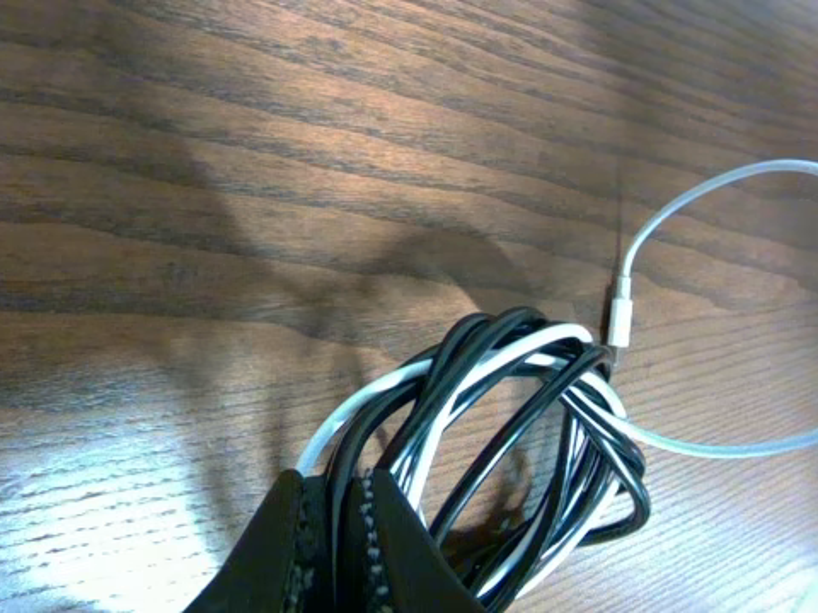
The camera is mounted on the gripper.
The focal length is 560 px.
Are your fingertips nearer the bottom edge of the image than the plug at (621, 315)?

yes

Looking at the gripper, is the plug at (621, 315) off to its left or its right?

right

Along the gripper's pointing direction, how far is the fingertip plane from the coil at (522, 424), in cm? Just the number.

4.1

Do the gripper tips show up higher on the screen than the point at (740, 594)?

yes

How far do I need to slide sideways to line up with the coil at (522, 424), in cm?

4.7 to the right

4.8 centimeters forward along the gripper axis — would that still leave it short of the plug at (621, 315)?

yes

